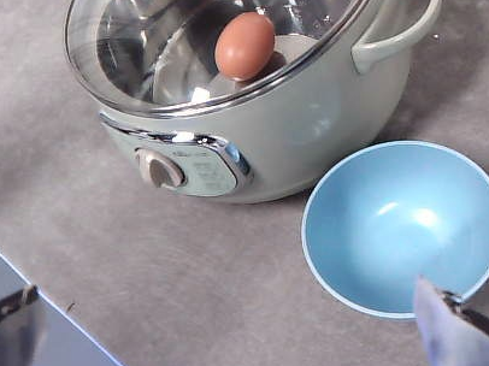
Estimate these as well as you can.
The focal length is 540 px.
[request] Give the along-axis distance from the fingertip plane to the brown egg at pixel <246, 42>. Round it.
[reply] 12 inches
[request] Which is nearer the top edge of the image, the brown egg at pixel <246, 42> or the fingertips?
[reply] the brown egg at pixel <246, 42>
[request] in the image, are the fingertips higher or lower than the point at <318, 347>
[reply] higher
